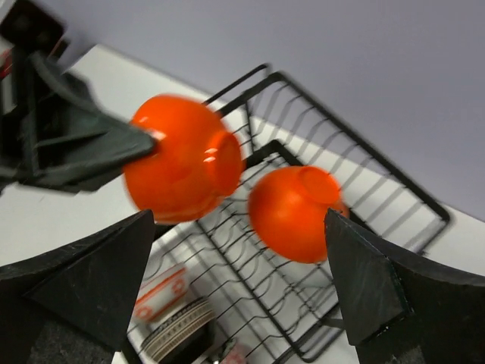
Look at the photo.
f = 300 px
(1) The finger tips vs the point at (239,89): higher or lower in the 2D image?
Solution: lower
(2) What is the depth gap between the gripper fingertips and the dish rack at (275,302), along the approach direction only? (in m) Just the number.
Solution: 0.074
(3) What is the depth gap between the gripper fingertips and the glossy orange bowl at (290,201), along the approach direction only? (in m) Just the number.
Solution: 0.084
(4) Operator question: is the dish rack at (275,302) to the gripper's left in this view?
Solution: no
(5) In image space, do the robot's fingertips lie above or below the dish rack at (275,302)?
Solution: above
